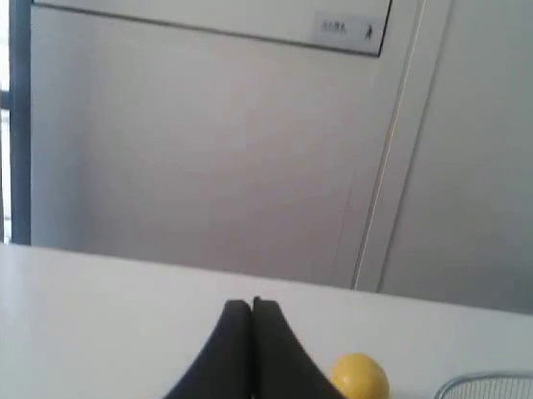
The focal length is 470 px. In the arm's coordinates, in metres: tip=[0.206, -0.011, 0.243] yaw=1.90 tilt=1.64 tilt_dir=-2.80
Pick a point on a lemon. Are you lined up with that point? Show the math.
Lemon: pixel (361, 384)
Going straight down, the gripper lands: below the image
Offset right in the image ≈ 0.144 m
Offset up in the image ≈ 0.273 m
Image right, in the arm's axes = (cos(yaw), sin(yaw)) = (cos(1.90), sin(1.90)) = (-0.323, 0.946)
Image up, in the arm's axes = (-sin(yaw), cos(yaw)) = (-0.946, -0.323)
Move = offset right × image right + offset up × image up = 0.144 × (-0.323, 0.946) + 0.273 × (-0.946, -0.323) = (-0.305, 0.048) m
Target = tip + move = (0.206, -0.011) + (-0.305, 0.048) = (-0.099, 0.037) m
Length of the move = √((-0.305)² + 0.048²) = 0.309 m
Lined up (within 0.02 m)? 0.309 ≥ 0.02, so no
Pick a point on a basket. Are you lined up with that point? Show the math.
Basket: pixel (499, 386)
Going straight down, the gripper lands: below the image
Offset right in the image ≈ 0.278 m
Offset up in the image ≈ 0.281 m
Image right, in the arm's axes = (cos(yaw), sin(yaw)) = (cos(1.90), sin(1.90)) = (-0.323, 0.946)
Image up, in the arm's axes = (-sin(yaw), cos(yaw)) = (-0.946, -0.323)
Move = offset right × image right + offset up × image up = 0.278 × (-0.323, 0.946) + 0.281 × (-0.946, -0.323) = (-0.356, 0.172) m
Target = tip + move = (0.206, -0.011) + (-0.356, 0.172) = (-0.150, 0.161) m
Length of the move = √((-0.356)² + 0.172²) = 0.395 m
Lined up (within 0.02 m)? 0.395 ≥ 0.02, so no
